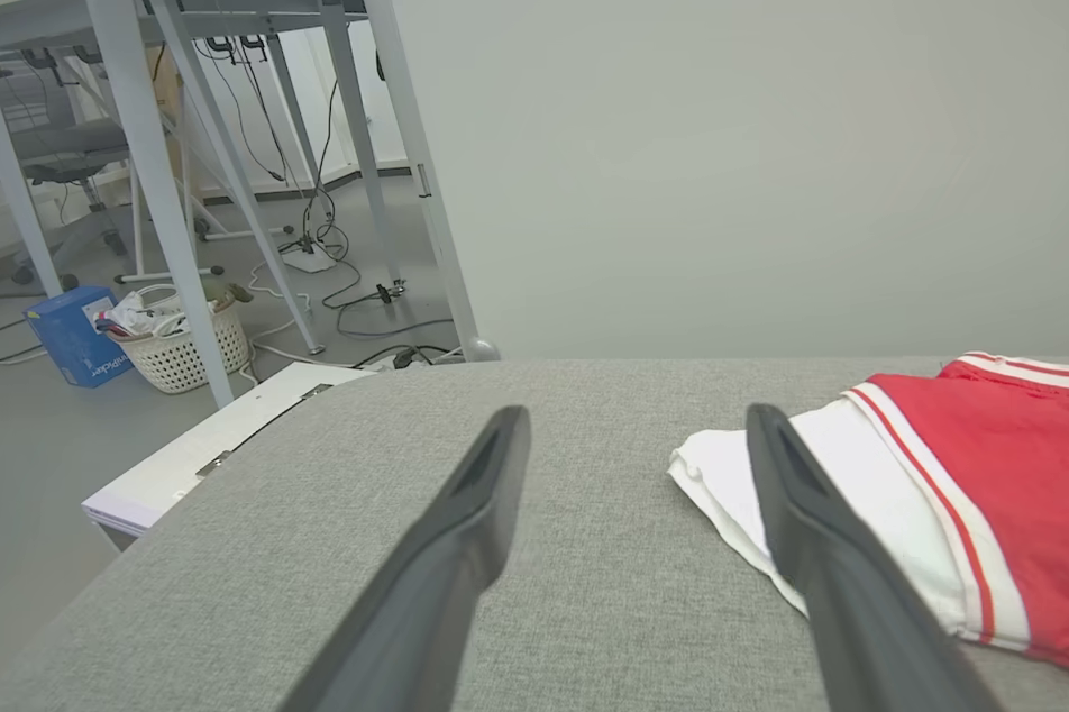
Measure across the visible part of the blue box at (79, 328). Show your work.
True size: about 20.6 cm
Endpoints: (63, 293), (105, 382)
Size in the image = sqrt((105 - 63)^2 + (382 - 293)^2) = 98 px
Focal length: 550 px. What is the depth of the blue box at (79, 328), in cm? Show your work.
Distance from the camera = focal length * true size / size in the image = 550 * 20.6 / 98 = 115.6 cm
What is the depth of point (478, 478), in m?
0.09
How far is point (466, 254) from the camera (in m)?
0.62
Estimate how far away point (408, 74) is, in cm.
51.8
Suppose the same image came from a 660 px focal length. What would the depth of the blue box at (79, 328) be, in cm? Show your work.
Distance from the camera = focal length * true size / size in the image = 660 * 20.6 / 98 = 138.7 cm
